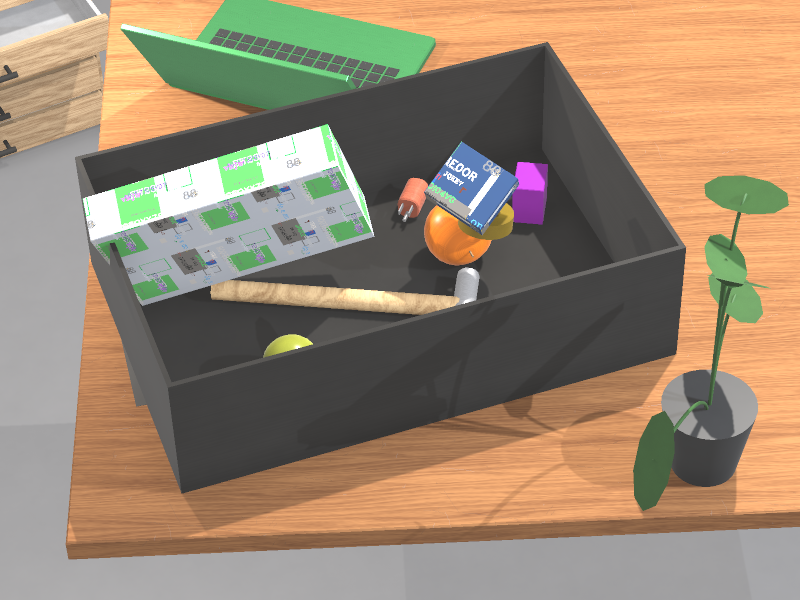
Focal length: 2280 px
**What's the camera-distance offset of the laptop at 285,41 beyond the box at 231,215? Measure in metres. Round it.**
0.5 m.

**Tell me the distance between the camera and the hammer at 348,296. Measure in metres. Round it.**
2.7 m.

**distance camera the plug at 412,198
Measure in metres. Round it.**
2.8 m.

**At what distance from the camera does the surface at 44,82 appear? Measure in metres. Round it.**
4.2 m.

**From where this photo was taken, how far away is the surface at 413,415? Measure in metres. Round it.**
2.6 m.

